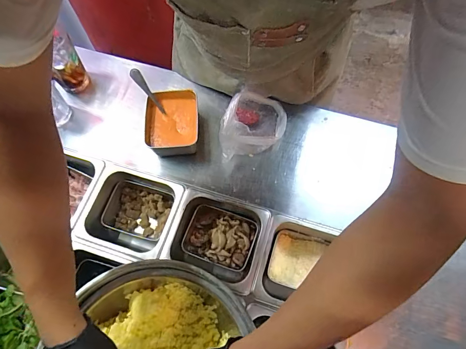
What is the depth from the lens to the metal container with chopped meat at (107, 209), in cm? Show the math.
Edge pixels: (86, 200), (170, 228)
Actual span across the view ≈ 18.2 cm
Apparent span = √((170 - 86)² + (228 - 200)²) = 89 px
Focal length ≈ 320 px
Depth = focal length · actual span / apparent span = 320 · 18.2 / 89 = 65.4 cm
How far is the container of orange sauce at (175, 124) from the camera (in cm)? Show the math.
Edge pixels: (171, 90), (171, 156)
Actual span across the view ≈ 13.8 cm
Apparent span = 156 - 90 = 66 px
Depth = focal length · actual span / apparent span = 320 · 13.8 / 66 = 66.9 cm
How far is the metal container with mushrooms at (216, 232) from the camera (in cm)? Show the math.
Edge pixels: (168, 235), (256, 261)
Actual span across the view ≈ 18.3 cm
Apparent span = √((256 - 168)² + (261 - 235)²) = 92 px
Depth = focal length · actual span / apparent span = 320 · 18.3 / 92 = 63.7 cm
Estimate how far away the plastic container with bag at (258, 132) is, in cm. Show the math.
Edge pixels: (249, 91), (249, 155)
Actual span across the view ≈ 12.8 cm
Apparent span = 155 - 91 = 64 px
Depth = focal length · actual span / apparent span = 320 · 12.8 / 64 = 64.0 cm
